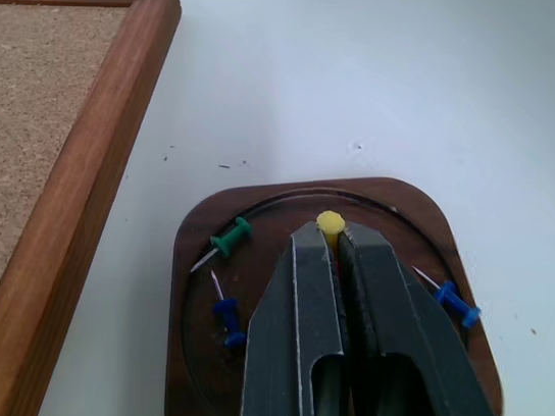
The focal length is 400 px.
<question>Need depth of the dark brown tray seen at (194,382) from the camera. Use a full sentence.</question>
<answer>The dark brown tray seen at (194,382) is at a depth of 10.9cm.</answer>
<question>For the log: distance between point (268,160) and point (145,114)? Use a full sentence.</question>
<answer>As the crow flies, point (268,160) to point (145,114) is 5.6cm.</answer>
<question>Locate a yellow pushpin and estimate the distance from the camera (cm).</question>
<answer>(331,221), 9.6cm</answer>
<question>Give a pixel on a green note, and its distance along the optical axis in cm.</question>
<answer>I can't answer that: there isn't a green note in the photo.</answer>
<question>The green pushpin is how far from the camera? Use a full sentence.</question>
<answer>The photo places the green pushpin at a depth of 12.9cm.</answer>
